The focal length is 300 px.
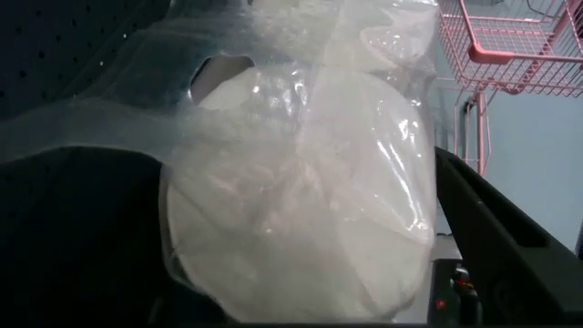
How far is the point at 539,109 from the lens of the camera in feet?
4.497

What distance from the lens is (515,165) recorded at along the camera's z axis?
1219 millimetres

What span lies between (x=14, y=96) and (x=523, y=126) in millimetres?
1663

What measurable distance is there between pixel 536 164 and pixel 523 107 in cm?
31.1

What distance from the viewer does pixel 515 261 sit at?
7.5cm

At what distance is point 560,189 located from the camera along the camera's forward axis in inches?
46.35

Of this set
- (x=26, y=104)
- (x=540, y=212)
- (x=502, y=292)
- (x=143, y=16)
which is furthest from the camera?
(x=540, y=212)

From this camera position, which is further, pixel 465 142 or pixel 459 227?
pixel 465 142

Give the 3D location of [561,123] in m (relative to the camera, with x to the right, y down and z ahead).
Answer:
(1.223, -0.205, 1.336)

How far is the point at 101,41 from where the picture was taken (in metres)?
0.334

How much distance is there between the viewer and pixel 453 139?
4.255 feet

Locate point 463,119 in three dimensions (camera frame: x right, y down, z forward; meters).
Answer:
(0.784, -0.222, 1.347)

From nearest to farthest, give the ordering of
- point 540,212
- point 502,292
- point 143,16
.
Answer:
point 502,292, point 143,16, point 540,212

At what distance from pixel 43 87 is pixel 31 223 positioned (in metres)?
0.127

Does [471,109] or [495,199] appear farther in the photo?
[471,109]

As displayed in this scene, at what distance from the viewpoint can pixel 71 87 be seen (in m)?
0.308

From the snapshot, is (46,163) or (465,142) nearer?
(46,163)

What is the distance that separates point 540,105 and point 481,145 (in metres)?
0.454

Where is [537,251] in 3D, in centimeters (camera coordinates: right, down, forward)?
(6.3, 2.1, 7.5)

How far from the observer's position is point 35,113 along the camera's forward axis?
0.912ft

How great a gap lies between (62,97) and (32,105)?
0.099 ft

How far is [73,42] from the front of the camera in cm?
30.3

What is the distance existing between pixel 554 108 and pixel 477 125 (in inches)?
16.37
